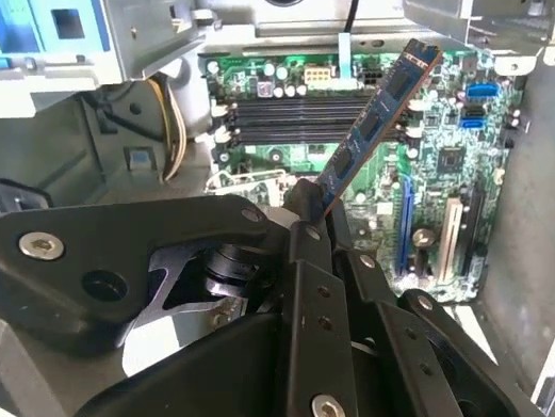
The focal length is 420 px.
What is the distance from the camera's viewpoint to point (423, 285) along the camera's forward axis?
408 millimetres

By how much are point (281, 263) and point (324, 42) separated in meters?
0.251

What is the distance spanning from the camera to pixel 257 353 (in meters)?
0.076

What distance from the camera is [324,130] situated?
1.099 ft

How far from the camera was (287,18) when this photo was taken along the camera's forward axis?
0.317 m

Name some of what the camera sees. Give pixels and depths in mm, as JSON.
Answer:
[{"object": "ram", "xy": [370, 125], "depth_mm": 137}]

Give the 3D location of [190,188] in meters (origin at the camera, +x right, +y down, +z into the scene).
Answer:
(-0.069, -0.016, 0.340)

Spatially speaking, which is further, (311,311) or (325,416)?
(311,311)

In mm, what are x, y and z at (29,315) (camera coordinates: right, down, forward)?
(-38, 16, 66)

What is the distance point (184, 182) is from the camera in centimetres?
35.1

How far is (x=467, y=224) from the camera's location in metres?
0.364

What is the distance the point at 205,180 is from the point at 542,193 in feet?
0.853

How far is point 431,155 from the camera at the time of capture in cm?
34.5

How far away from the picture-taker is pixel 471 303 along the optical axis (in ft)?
1.368

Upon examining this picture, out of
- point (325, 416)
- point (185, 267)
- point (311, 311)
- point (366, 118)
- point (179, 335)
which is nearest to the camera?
point (325, 416)

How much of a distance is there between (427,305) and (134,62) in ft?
0.555

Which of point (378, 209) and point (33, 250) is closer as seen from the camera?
point (33, 250)

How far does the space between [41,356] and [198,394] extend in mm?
25
